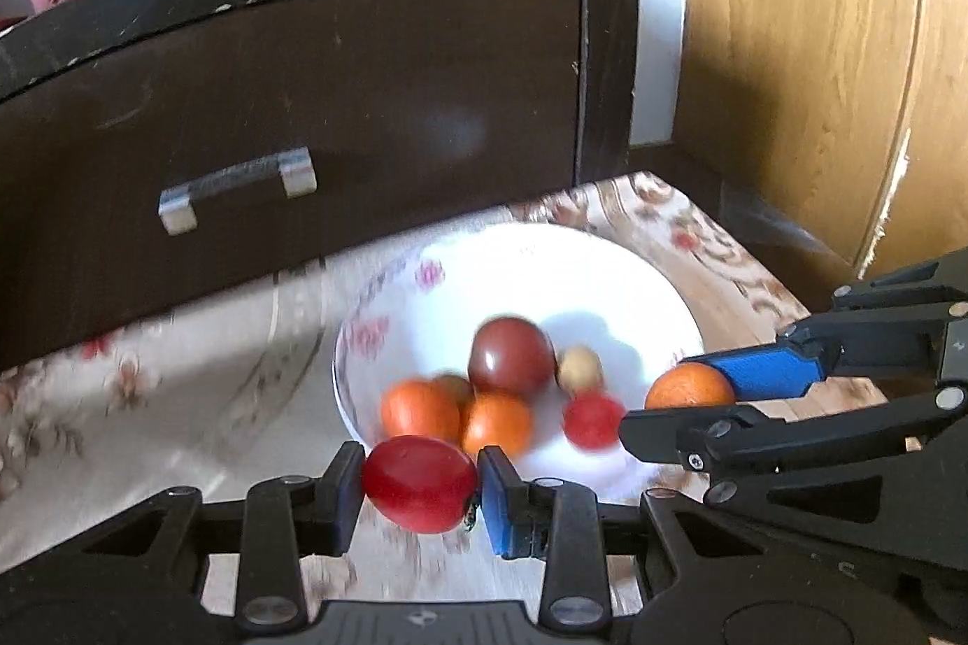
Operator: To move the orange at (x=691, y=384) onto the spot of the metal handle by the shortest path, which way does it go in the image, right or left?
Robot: left
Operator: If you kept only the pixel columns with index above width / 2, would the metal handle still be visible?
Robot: no
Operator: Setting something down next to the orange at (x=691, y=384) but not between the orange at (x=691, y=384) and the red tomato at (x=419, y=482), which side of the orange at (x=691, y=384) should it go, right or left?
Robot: right
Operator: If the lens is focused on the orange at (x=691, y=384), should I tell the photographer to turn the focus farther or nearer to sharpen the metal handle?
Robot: farther
